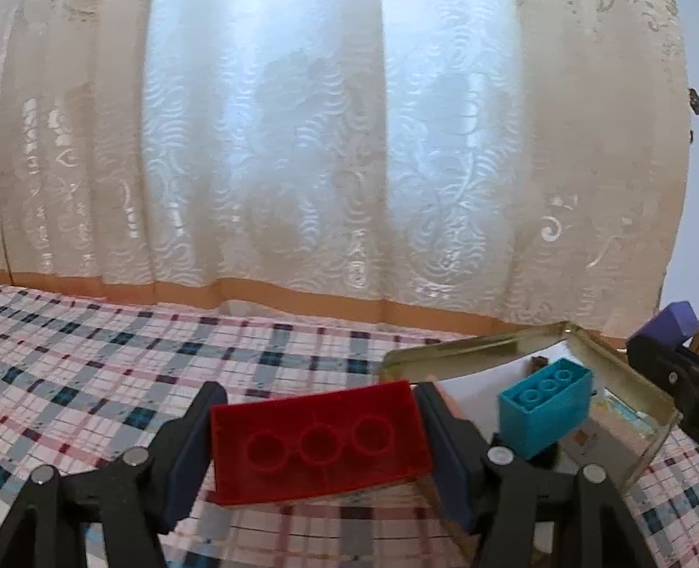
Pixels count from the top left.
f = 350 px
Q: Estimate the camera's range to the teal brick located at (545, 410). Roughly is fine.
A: 17 cm.
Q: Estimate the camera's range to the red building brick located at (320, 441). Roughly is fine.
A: 9 cm.
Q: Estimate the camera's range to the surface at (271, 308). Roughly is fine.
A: 41 cm.
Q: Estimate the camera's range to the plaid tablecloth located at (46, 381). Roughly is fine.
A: 22 cm.
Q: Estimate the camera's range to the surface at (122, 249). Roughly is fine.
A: 36 cm.
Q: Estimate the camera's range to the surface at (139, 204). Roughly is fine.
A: 34 cm.
